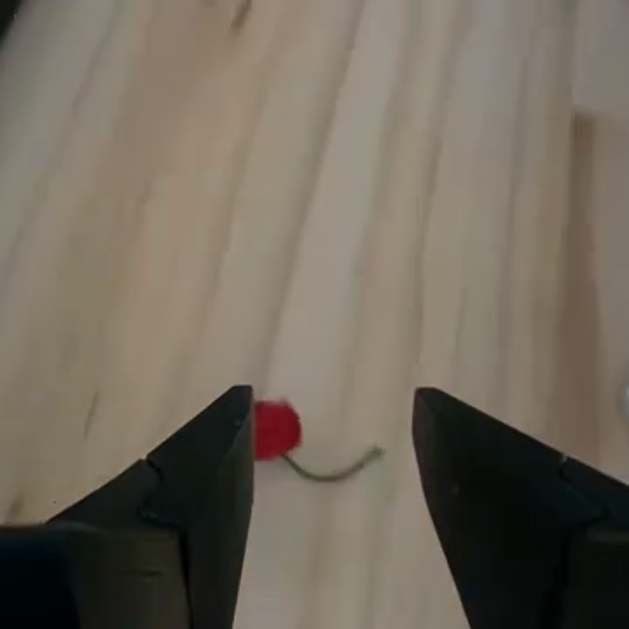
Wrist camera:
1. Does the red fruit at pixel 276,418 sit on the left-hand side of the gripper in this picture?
yes
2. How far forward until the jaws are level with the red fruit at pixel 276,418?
6.7 cm
